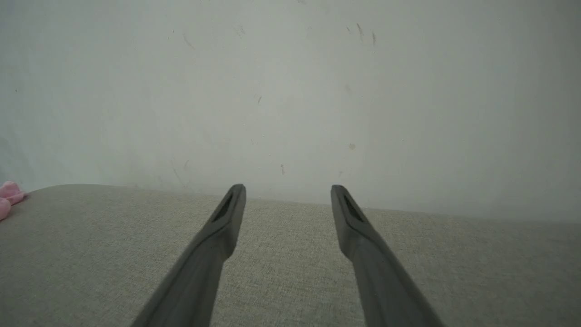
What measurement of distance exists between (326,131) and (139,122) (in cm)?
42.3

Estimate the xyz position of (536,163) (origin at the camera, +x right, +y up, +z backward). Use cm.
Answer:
(33.1, -0.2, -28.2)

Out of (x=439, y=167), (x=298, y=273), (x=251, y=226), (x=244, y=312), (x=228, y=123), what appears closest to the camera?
(x=244, y=312)

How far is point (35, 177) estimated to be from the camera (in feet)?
2.679

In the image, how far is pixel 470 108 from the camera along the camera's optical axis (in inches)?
11.20

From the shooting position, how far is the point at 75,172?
698 millimetres

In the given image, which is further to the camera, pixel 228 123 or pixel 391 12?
pixel 228 123

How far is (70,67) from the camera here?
0.501m

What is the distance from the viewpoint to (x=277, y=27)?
323mm

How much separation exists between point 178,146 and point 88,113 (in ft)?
0.921

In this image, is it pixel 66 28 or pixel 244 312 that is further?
pixel 66 28

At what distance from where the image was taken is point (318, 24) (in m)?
0.304

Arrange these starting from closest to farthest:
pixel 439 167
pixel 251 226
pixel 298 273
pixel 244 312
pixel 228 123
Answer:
pixel 244 312, pixel 298 273, pixel 251 226, pixel 439 167, pixel 228 123

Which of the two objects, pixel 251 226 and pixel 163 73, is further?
pixel 163 73

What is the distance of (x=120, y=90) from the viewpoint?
18.86 inches

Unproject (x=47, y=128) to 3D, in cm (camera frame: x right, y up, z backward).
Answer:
(-72.8, 10.1, -64.9)

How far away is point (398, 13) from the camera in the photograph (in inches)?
10.61

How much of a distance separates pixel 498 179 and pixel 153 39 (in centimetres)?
60.2

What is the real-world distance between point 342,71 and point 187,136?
0.333m

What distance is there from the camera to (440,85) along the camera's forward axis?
0.286m

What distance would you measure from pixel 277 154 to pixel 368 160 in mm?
159

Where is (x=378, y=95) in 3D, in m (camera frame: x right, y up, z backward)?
(0.128, 0.094, -0.316)

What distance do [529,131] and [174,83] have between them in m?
0.556
